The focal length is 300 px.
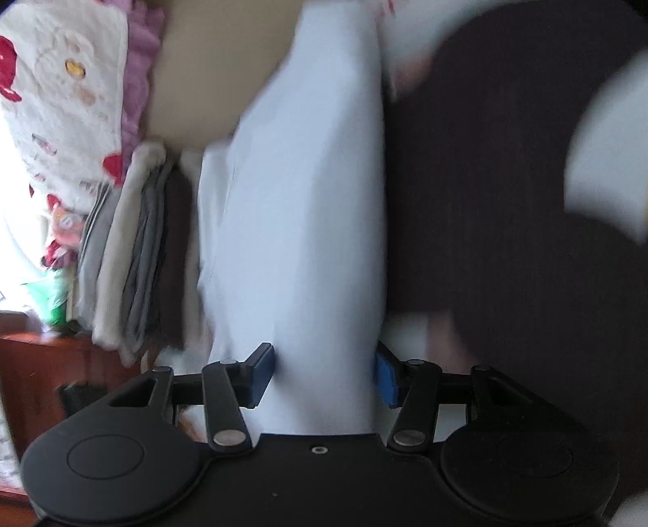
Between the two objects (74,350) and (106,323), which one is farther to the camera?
(74,350)

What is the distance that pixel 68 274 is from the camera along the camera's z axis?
74.5cm

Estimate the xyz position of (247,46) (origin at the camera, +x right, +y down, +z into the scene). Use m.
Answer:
(-0.098, -0.283, 0.309)

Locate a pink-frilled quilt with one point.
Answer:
[70, 99]

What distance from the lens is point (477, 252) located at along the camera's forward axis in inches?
4.14

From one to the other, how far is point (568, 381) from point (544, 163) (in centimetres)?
7.5

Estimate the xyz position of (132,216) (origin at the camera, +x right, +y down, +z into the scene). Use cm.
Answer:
(-32.5, -8.3, 43.4)

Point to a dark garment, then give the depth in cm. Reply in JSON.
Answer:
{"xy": [507, 201], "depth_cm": 9.6}

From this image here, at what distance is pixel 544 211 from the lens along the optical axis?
83 millimetres

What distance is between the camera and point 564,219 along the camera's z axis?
0.076m

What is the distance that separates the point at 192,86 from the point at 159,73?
5.9cm

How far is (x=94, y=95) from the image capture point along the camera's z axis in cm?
31.0

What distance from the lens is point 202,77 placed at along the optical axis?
352mm

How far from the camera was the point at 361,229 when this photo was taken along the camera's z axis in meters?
0.139

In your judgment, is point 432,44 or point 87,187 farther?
point 87,187

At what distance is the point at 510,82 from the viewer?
0.303ft

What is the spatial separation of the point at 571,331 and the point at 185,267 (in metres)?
0.518

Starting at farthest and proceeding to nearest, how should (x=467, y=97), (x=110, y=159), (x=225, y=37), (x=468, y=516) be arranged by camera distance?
(x=110, y=159)
(x=225, y=37)
(x=467, y=97)
(x=468, y=516)

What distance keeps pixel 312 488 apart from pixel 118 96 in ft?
1.699
